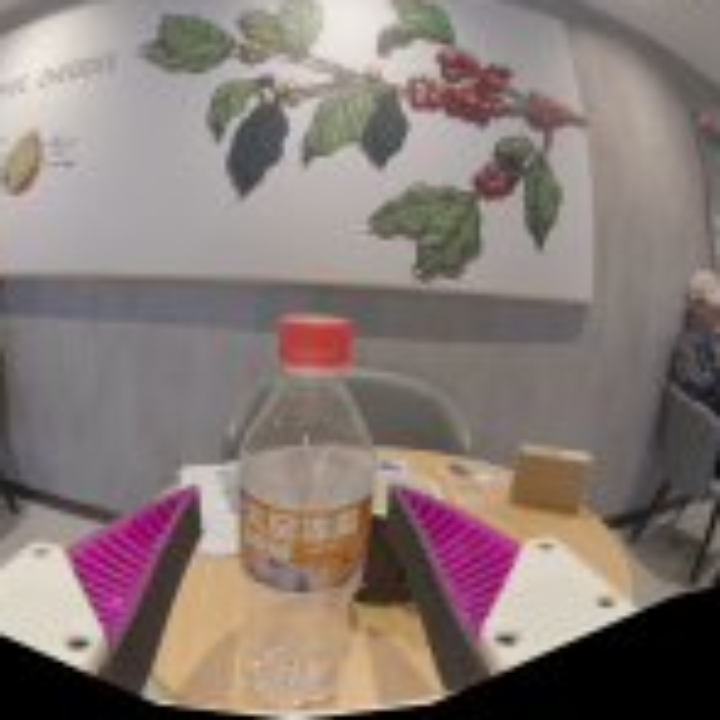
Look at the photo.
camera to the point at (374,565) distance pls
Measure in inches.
approx. 12.8 inches
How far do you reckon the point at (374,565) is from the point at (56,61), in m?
approx. 1.970 metres
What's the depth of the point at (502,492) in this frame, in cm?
approx. 55.8 centimetres
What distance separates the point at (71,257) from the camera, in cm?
approx. 123.5 centimetres
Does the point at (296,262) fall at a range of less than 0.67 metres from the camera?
no
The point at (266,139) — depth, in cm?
approx. 123.4 centimetres
